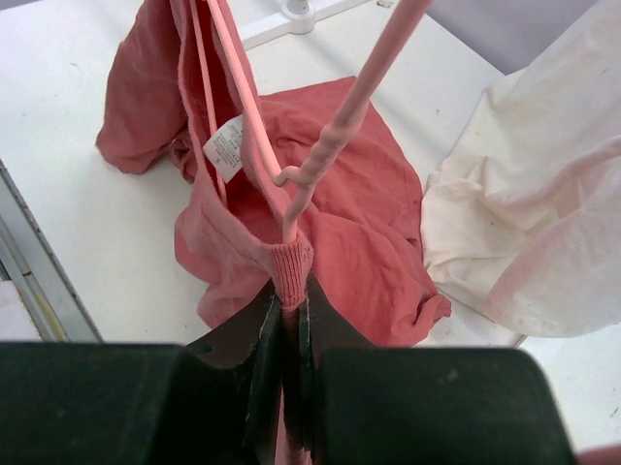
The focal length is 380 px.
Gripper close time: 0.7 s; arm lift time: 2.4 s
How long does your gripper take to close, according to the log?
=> The log gives a gripper close time of 0.7 s.
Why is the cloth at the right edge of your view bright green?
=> The cloth on the right isn't green; it is an off-white or cream colour.
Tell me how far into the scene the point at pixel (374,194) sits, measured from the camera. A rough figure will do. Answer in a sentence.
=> The z-distance from the camera to the point at pixel (374,194) is 0.47 meters.
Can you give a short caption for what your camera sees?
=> A dark gripper holds part of a reddish garment draped over a pink hanger above a white surface.
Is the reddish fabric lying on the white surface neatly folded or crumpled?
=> Crumpled and bunched up
